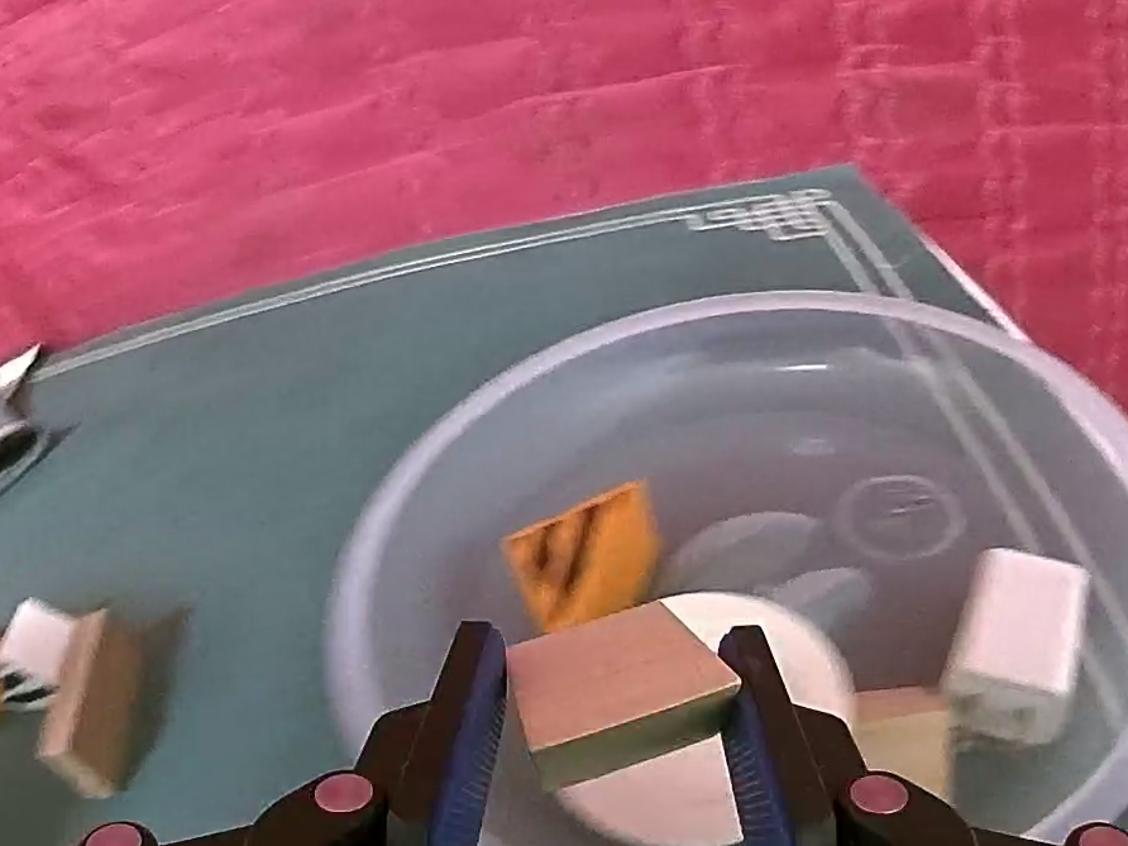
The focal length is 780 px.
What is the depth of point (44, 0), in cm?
37.4
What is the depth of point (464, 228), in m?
0.49
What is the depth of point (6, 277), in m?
0.48
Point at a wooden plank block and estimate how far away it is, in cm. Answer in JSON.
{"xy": [620, 689], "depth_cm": 10.8}
